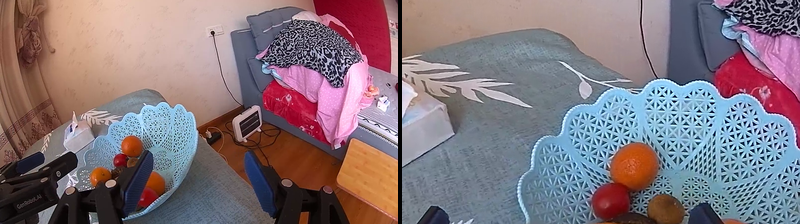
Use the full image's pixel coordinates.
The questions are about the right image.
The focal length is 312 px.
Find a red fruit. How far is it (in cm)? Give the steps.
Position in the image: (610, 200)
Opposite edges: (592, 210), (629, 191)
Size in pixels = √((629 − 592)² + (210 − 191)²) = 42 px
True size ≈ 3.0 cm
Distance from the camera = focal length × true size ÷ size in pixels = 312 × 3.0 ÷ 42 = 22.3 cm
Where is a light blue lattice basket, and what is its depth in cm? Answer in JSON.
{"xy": [739, 135], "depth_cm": 23.8}
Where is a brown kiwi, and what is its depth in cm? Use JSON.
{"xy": [666, 210], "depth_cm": 20.6}
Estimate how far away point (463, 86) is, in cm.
41.2
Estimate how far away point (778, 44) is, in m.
1.016
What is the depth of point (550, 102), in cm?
36.9
